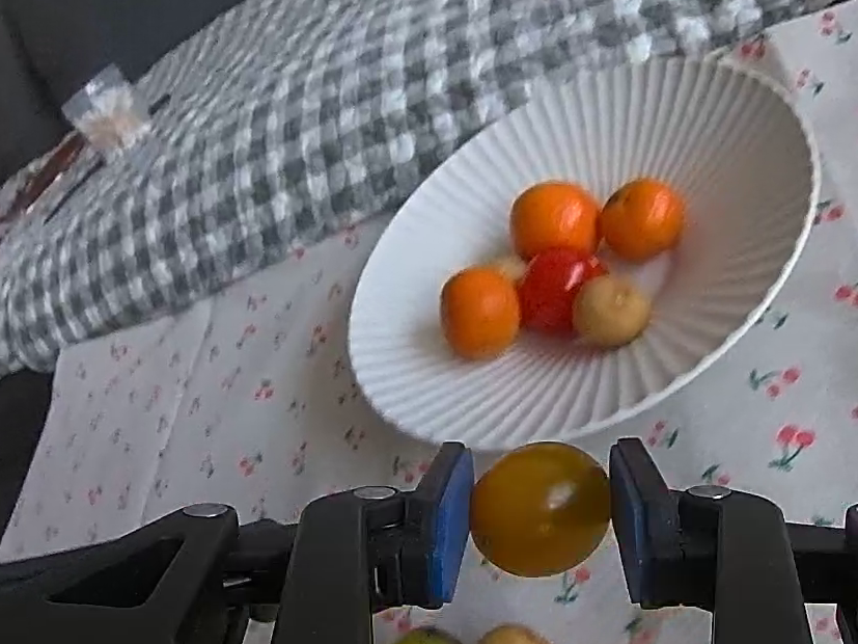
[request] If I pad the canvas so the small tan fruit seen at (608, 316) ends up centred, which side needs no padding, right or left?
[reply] Left.
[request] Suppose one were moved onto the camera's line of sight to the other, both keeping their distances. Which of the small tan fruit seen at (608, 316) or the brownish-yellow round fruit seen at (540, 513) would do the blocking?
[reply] The brownish-yellow round fruit.
